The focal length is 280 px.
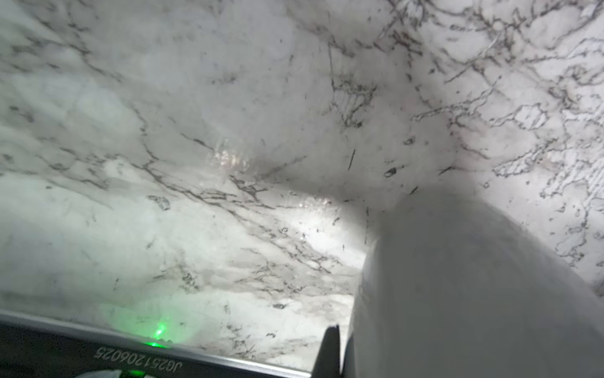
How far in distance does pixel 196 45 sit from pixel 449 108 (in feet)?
0.354

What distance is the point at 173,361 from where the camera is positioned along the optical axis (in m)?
0.183

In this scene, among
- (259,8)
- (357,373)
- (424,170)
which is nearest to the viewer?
(357,373)

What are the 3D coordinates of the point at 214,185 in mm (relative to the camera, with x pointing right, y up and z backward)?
(-39, 2, -139)

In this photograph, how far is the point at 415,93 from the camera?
0.382 feet

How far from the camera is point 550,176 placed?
0.414ft

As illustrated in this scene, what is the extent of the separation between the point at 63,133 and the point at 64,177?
1.9 cm

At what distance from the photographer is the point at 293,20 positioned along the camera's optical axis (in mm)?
110

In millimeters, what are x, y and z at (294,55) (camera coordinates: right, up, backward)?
(-2, 50, -115)

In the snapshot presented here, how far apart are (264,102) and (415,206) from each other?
86 millimetres

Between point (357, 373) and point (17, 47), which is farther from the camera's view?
point (17, 47)

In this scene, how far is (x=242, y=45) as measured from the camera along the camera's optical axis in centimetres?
11.5

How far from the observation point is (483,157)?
0.410ft

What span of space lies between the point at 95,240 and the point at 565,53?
0.231 metres

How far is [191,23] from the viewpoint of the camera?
0.372ft

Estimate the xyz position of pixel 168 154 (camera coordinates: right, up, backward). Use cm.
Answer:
(-5.7, 1.4, -13.5)

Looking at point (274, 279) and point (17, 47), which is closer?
point (17, 47)

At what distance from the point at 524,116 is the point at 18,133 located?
218 millimetres

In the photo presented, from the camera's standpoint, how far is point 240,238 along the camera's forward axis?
0.493ft

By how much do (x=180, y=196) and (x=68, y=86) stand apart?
0.056 meters

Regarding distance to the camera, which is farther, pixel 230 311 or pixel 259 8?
pixel 230 311

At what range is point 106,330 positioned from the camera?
17.6 centimetres

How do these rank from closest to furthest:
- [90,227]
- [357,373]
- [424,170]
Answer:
[357,373] < [424,170] < [90,227]
